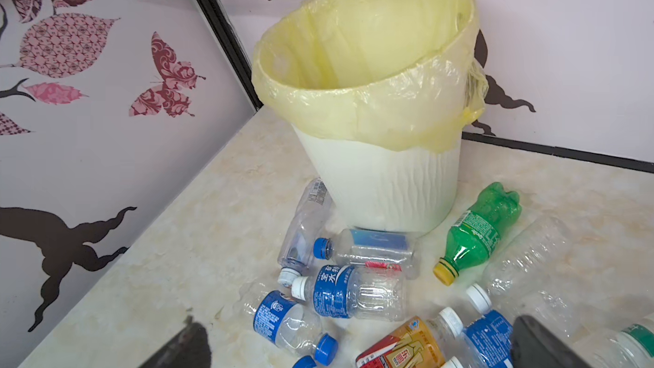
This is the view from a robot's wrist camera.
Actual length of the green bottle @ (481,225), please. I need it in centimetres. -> It measures roughly 16.2 cm.
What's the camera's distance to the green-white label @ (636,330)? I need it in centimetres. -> 33.0 cm, roughly.
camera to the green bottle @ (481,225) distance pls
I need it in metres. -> 0.430 m or so.
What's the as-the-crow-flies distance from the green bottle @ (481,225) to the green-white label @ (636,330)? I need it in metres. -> roughly 0.180 m
